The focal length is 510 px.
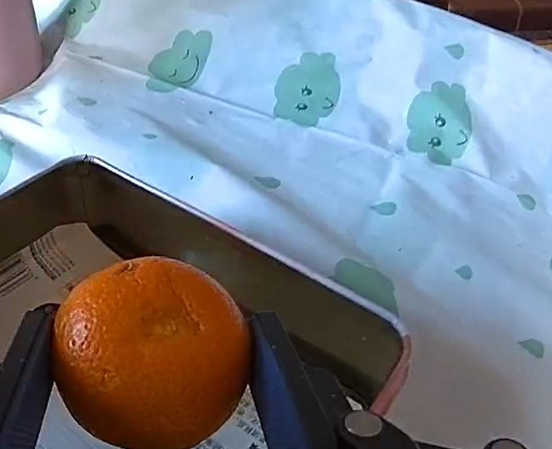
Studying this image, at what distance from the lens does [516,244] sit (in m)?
0.25

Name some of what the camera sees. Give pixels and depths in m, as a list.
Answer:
- tray [314,286]: 0.158 m
- large orange [151,354]: 0.098 m

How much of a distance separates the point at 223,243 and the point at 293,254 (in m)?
0.05

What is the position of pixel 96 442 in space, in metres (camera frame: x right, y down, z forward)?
(-0.055, 0.073, 0.149)

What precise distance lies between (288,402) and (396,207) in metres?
0.19

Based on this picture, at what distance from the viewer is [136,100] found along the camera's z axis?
0.32 metres

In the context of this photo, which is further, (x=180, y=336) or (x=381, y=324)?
(x=381, y=324)

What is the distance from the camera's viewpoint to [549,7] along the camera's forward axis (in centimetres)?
255.4

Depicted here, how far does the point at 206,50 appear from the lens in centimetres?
34.9

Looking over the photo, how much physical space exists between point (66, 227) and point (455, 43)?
274 millimetres

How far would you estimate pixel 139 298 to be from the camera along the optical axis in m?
0.10

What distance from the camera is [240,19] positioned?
0.35m

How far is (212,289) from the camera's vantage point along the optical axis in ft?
0.37

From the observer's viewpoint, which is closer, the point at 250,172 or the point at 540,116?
the point at 250,172

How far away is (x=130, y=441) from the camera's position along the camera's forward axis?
99mm

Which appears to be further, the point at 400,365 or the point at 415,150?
the point at 415,150

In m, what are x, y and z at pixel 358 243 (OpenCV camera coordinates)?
(0.040, 0.009, 0.241)

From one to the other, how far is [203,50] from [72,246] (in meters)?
0.20
